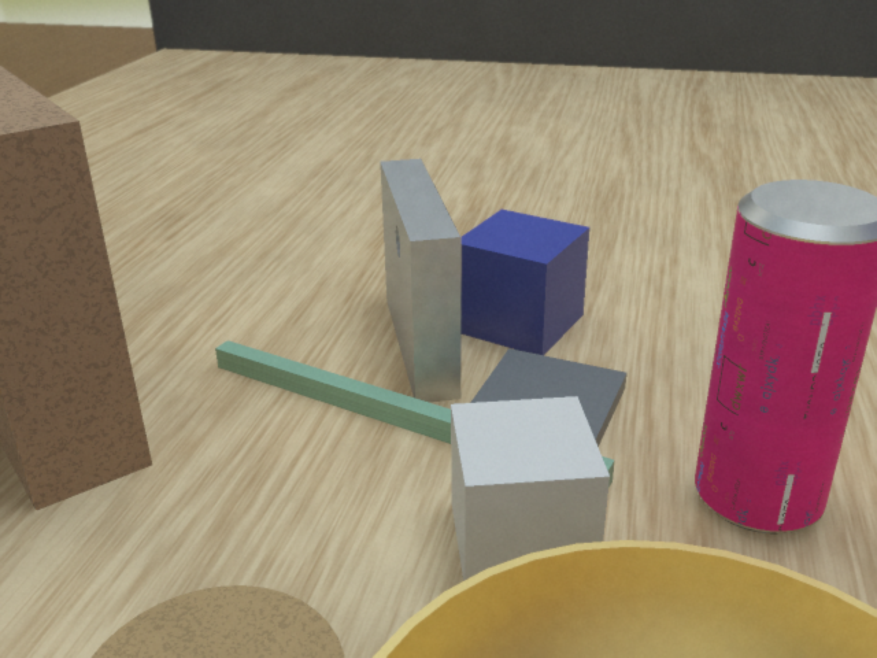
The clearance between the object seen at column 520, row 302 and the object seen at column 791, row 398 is 4.6 inches.
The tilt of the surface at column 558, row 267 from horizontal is 90 degrees.
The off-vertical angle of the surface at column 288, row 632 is 90 degrees.
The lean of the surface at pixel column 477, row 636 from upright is 27 degrees.
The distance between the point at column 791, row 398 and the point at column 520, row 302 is 7.0 inches.
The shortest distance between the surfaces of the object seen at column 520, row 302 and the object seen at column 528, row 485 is 4.5 inches.
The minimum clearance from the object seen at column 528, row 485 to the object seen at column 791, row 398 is 2.1 inches.
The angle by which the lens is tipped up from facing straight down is 61 degrees.
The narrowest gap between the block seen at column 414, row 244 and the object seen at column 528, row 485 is 3.1 inches.
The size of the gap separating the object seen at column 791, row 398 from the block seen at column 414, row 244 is 4.8 inches.
